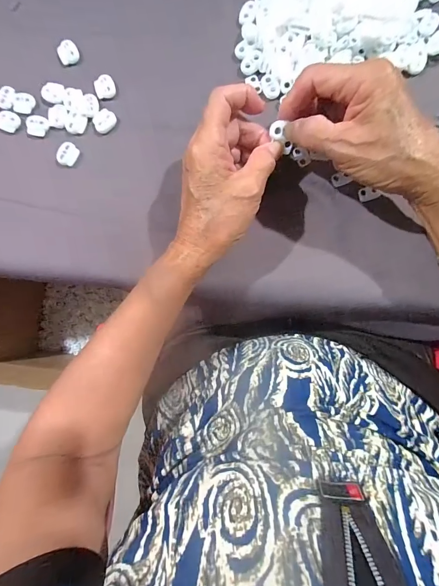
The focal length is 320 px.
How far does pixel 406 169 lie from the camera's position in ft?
0.695

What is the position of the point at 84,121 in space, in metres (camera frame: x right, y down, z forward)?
(-0.132, -0.167, 0.309)

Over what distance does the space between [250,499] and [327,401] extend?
11.1 cm

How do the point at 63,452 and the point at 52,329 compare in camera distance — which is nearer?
the point at 63,452

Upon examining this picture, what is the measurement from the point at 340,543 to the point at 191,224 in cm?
21.5

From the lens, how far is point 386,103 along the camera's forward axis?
0.205 meters

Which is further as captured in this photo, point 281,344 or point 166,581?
point 281,344

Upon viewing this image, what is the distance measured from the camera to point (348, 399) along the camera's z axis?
272mm

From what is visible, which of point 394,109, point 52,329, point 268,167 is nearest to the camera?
point 394,109

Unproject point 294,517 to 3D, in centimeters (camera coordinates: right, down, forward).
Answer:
(4.3, 12.8, 18.1)

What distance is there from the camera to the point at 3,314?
0.755 m

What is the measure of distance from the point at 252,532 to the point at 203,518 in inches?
1.17

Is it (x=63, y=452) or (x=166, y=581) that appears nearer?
(x=166, y=581)

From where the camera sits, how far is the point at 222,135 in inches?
9.24

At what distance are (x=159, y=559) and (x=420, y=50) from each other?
0.440 metres

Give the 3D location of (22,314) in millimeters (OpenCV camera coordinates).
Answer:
(-500, 54, 804)

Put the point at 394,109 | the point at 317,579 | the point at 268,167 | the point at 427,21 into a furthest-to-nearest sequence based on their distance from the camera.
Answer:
the point at 427,21
the point at 268,167
the point at 394,109
the point at 317,579

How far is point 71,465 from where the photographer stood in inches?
9.90

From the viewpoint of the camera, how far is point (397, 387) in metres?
0.307

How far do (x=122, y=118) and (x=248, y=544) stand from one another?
35.6 cm

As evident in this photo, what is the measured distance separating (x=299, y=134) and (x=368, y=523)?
0.260 metres

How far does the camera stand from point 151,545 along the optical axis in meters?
0.188

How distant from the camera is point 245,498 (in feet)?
0.629
